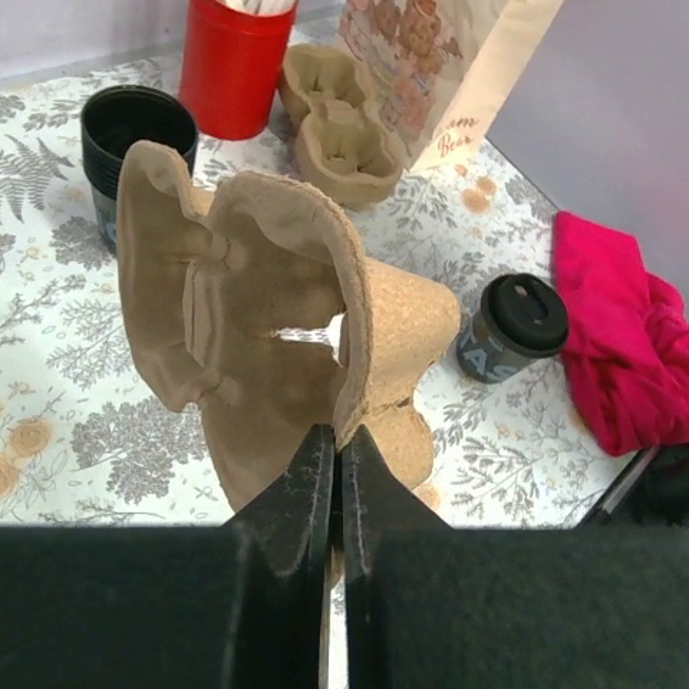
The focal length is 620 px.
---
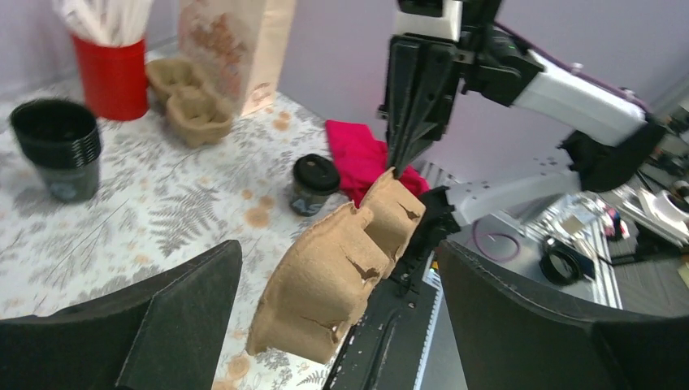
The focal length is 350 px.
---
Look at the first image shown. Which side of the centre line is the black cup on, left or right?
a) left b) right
b) right
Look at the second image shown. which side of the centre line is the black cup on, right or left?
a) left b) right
a) left
